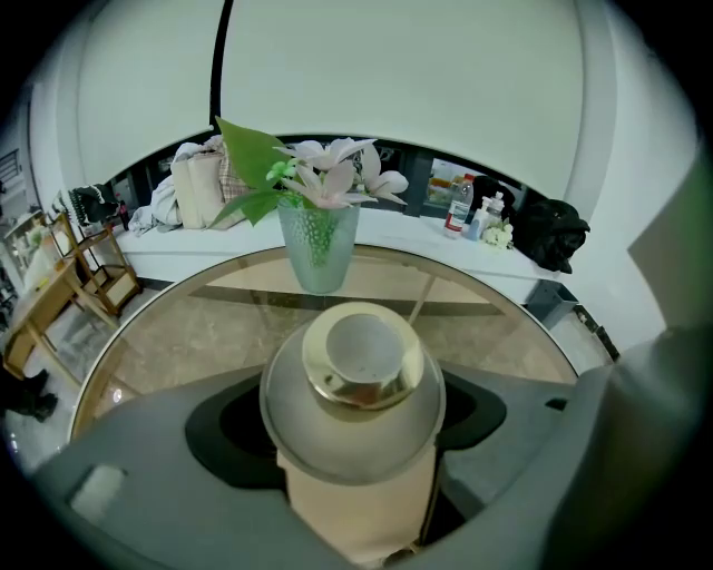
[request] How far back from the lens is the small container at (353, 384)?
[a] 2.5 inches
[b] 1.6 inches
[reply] [a] 2.5 inches
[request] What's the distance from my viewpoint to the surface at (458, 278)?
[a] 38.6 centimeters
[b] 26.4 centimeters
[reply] [b] 26.4 centimeters
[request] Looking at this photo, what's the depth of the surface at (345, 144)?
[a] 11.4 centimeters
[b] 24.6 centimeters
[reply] [a] 11.4 centimeters
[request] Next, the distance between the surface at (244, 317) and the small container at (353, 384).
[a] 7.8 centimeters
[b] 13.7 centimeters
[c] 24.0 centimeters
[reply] [c] 24.0 centimeters
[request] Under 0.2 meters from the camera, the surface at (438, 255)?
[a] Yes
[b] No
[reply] [b] No
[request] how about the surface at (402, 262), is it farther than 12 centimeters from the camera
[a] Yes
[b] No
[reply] [a] Yes
